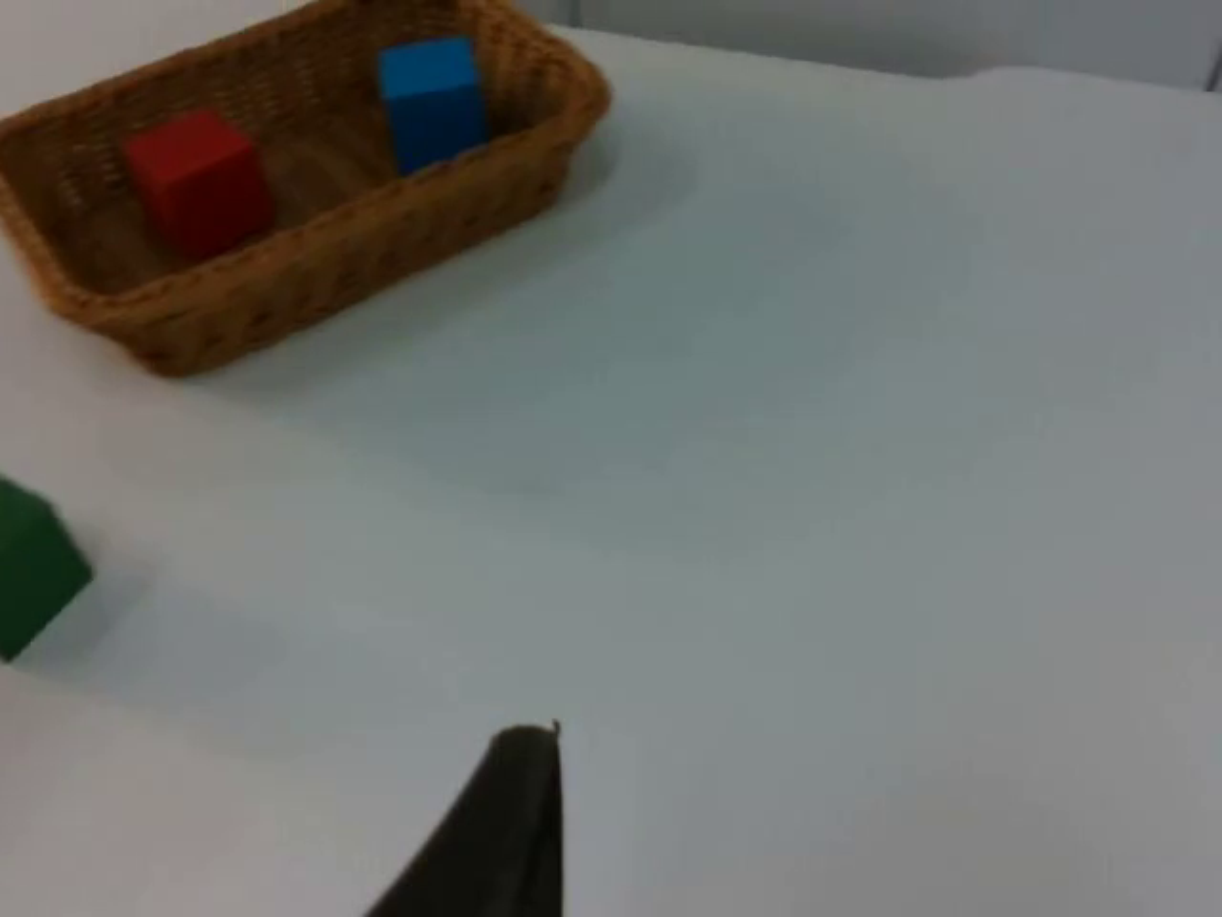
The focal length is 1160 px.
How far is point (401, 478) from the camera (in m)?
0.518
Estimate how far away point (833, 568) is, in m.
0.475
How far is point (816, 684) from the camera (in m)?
0.440
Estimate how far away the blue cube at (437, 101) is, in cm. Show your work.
Physical size ~ 5.0 cm
Edges: (387, 113), (480, 92)
Size in pixels = sqrt((480 - 387)**2 + (113 - 92)**2) = 95 px
Depth = focal length * physical size / size in pixels = 1160 * 5.0 / 95 = 61.1 cm
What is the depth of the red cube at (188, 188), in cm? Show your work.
Physical size ~ 6.2 cm
Edges: (145, 206), (259, 161)
Size in pixels = sqrt((259 - 145)**2 + (206 - 161)**2) = 123 px
Depth = focal length * physical size / size in pixels = 1160 * 6.2 / 123 = 58.5 cm
